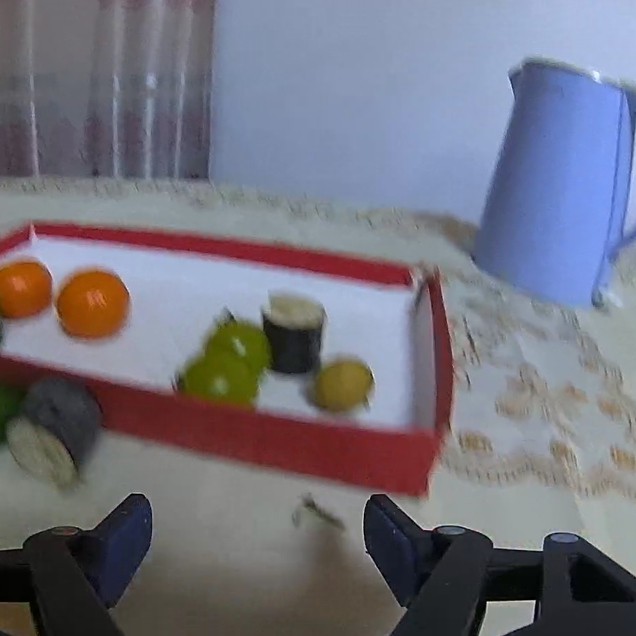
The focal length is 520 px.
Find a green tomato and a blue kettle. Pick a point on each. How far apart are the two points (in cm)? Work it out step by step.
Green tomato: at (222, 377), depth ≈ 22.8 cm
Blue kettle: at (550, 236), depth ≈ 42.3 cm
Offset in the image plane ≈ 32.2 cm
Depth offset = 42.3 - 22.8 = 19.5 cm
Total distance = √(offset in the image plane² + depth offset²) = √(32.2² + 19.5²) = 37.6 cm
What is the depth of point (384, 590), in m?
0.17
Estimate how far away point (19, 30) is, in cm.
83.0
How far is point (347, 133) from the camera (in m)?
1.14
